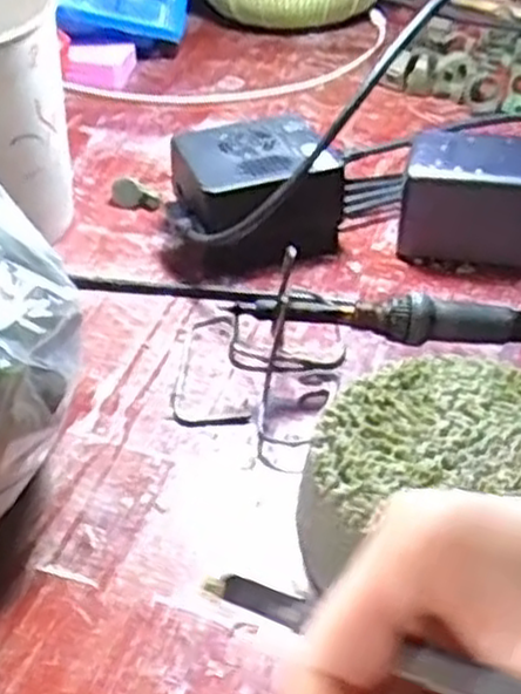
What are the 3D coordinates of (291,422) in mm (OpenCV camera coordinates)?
(13, 33, 371)

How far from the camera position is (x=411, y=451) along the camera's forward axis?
0.977ft

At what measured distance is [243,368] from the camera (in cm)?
40.3

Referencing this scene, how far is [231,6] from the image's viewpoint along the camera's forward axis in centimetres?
73.3

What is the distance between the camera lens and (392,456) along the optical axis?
11.69 inches

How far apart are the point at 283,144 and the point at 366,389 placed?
19.7 centimetres

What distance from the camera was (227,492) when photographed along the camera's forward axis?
342mm

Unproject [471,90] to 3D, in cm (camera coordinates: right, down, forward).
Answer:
(14.1, -17.2, 61.7)

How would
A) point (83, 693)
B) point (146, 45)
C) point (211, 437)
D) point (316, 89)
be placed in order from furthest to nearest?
1. point (146, 45)
2. point (316, 89)
3. point (211, 437)
4. point (83, 693)

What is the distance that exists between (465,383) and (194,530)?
0.379 feet

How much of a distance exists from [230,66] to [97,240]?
0.855 ft

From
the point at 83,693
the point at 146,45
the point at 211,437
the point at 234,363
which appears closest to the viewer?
the point at 83,693

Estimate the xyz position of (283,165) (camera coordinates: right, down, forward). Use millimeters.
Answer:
(11, -92, 457)

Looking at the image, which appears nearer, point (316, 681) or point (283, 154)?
point (316, 681)

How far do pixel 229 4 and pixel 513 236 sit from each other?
1.278 ft

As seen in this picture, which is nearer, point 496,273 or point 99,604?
point 99,604

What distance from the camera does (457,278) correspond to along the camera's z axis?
460 millimetres

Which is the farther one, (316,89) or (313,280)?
(316,89)

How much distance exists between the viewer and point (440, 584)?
179mm

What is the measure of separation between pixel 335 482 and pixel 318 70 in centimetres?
47.8

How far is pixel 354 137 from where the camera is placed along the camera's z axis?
0.600 metres

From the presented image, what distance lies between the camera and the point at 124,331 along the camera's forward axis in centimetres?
43.0

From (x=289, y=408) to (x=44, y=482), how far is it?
4.37 inches
